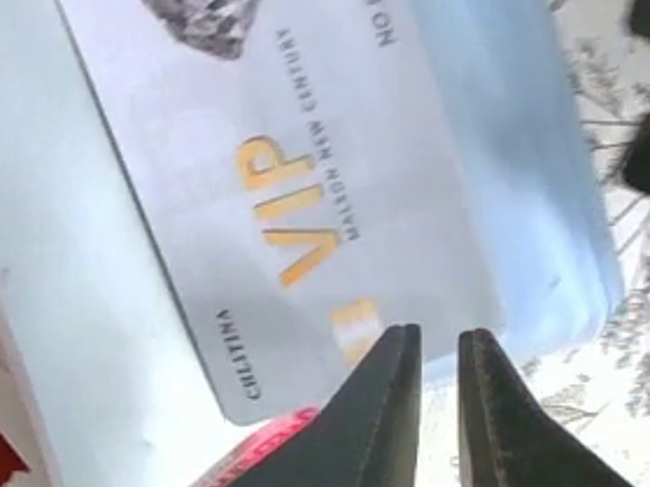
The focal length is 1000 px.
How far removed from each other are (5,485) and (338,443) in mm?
90

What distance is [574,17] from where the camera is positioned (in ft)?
0.791

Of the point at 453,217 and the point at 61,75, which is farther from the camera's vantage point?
the point at 453,217

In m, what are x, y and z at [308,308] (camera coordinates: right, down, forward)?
(-0.002, 0.012, 0.185)

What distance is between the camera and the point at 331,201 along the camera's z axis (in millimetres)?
183

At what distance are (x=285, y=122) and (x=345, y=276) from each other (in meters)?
0.031

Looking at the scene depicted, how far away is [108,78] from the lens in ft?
0.532

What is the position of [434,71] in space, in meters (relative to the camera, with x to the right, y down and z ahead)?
(0.021, -0.033, 0.190)

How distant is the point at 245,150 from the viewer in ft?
0.575

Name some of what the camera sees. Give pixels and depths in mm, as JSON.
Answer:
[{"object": "grey-white credit card", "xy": [280, 115], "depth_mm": 177}]

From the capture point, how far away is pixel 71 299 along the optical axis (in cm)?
15.8

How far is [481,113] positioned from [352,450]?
0.115 metres

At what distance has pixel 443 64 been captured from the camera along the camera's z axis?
7.51 inches

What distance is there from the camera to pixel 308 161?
0.181 m

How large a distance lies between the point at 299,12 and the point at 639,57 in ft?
0.387

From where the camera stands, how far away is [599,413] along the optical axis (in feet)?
0.823
